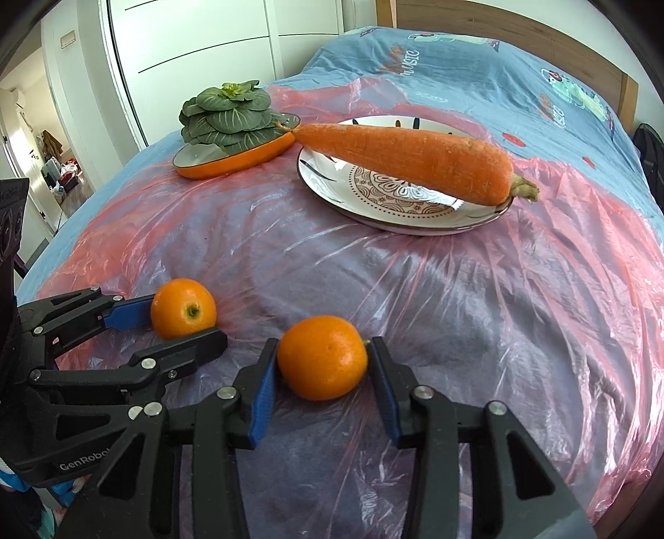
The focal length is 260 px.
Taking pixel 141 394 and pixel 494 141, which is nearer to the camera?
pixel 141 394

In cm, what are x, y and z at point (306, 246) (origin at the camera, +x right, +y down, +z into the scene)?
(-1.1, -1.9, 15.5)

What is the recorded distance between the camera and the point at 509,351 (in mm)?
94

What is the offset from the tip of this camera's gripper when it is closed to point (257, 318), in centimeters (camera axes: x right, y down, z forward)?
(-3.6, -1.5, 0.1)

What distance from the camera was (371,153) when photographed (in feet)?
0.576

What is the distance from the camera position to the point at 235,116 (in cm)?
23.2

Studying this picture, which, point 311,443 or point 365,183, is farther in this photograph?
point 365,183

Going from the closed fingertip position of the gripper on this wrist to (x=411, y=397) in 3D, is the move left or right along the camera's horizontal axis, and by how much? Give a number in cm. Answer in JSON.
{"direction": "right", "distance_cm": 2.7}

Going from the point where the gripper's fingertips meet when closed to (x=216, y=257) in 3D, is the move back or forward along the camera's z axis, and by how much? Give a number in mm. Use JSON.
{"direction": "forward", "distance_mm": 29}

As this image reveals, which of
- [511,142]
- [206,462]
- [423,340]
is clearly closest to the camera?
[206,462]

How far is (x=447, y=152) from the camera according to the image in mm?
147

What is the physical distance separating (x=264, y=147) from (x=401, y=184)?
0.472 feet

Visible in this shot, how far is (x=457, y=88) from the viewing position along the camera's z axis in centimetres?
49.9

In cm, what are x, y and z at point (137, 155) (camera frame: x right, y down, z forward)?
(-39.6, -26.0, 38.6)

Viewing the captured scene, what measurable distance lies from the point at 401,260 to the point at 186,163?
0.283 m

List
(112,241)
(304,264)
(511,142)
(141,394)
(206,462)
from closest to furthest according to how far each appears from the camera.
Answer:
(206,462)
(141,394)
(304,264)
(112,241)
(511,142)

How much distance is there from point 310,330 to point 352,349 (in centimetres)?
1.9

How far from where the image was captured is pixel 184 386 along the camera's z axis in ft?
0.363

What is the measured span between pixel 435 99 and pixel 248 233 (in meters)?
0.474

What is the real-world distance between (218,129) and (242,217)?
0.141 m

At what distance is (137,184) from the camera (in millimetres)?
251

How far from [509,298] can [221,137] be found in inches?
11.59

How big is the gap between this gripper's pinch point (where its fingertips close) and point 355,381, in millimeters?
37

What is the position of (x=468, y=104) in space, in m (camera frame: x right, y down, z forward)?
(0.296, -0.356, 0.372)

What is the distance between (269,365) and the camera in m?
0.095

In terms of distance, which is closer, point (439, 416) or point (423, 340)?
point (439, 416)

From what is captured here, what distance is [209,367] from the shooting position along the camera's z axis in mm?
119
